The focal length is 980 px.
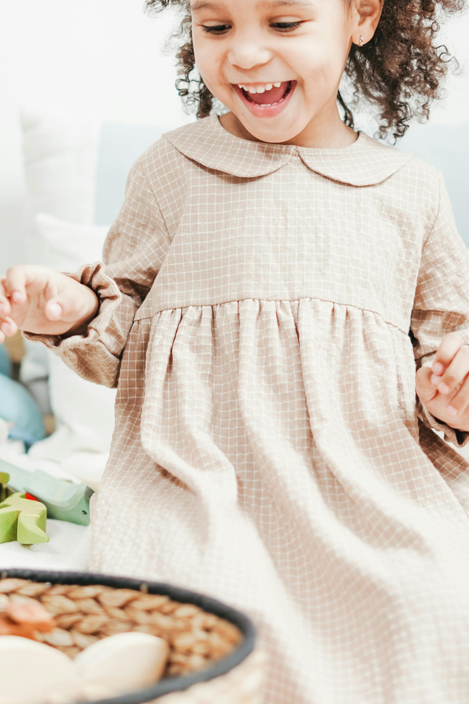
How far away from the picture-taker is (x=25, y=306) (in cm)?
79

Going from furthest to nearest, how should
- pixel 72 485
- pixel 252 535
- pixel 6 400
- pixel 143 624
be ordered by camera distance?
pixel 6 400, pixel 72 485, pixel 252 535, pixel 143 624

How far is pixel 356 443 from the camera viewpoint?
2.61ft

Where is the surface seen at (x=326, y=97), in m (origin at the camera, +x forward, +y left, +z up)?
(0.84, -0.08, 0.22)

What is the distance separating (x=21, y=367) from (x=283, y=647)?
814mm

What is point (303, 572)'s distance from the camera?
2.35 ft

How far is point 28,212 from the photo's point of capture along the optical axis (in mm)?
1304

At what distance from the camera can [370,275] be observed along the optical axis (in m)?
0.83

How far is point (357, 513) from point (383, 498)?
22mm

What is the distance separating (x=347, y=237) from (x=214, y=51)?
192 mm

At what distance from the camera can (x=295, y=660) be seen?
63 centimetres

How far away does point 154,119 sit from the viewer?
1.44 m

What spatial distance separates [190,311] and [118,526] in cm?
19

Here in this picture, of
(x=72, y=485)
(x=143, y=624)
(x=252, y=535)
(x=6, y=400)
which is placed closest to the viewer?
(x=143, y=624)

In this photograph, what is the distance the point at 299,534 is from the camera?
0.73 metres

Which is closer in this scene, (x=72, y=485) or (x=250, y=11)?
(x=250, y=11)

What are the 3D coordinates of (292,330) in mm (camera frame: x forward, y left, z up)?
(801, -47, 18)

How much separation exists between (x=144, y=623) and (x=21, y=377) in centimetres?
80

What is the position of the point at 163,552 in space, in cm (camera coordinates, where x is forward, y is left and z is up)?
(69, 5, -14)

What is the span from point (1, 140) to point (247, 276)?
758mm

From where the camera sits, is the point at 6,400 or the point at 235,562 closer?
the point at 235,562

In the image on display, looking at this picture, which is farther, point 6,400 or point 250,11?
point 6,400

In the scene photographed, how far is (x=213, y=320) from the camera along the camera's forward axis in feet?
2.68
